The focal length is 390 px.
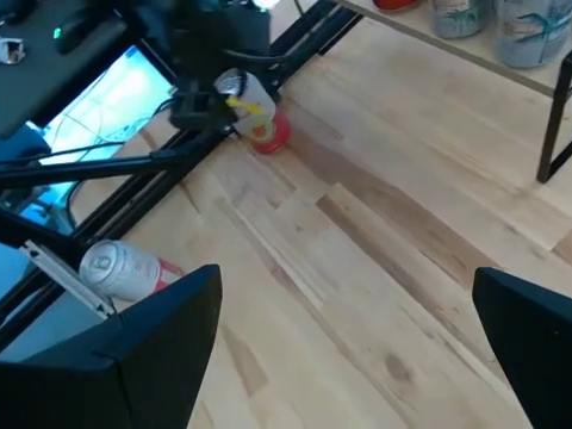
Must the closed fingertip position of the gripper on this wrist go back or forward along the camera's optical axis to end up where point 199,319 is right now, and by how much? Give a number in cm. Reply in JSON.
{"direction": "back", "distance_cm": 1.7}

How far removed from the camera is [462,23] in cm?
33.5

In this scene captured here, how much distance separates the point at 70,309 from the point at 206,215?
0.270 metres

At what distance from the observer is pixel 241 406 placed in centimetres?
44.6

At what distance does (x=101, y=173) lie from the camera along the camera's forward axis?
0.571 meters

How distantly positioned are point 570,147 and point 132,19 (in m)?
0.879

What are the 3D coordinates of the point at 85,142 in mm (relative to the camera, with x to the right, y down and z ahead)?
(-1193, -431, 2413)

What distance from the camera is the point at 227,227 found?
22.51 inches

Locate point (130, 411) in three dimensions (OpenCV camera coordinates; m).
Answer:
(-0.025, 0.032, 0.065)

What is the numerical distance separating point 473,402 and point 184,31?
0.418 meters

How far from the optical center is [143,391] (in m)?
0.068

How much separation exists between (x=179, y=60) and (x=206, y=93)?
3.33 inches

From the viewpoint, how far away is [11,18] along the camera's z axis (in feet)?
3.463

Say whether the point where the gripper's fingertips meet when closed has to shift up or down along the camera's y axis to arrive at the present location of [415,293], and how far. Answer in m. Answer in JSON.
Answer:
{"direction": "down", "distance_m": 0.069}

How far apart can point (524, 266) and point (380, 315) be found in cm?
15.9

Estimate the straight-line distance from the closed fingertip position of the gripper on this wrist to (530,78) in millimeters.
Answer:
302

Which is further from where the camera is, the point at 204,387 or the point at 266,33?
the point at 204,387

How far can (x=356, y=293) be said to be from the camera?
44.4 cm

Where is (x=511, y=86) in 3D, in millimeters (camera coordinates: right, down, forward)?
(290, -165, 468)

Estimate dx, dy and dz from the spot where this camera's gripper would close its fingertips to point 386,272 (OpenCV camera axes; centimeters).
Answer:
(9.7, 4.8, 33.2)

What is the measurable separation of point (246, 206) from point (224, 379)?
233 millimetres

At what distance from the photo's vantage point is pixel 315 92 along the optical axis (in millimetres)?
613

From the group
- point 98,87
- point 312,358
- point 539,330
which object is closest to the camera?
point 539,330

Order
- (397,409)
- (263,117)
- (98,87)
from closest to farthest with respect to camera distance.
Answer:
(397,409) → (263,117) → (98,87)

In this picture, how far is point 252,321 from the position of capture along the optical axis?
1.600ft

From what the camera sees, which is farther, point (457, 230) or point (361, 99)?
point (361, 99)

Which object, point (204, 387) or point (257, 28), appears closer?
point (257, 28)
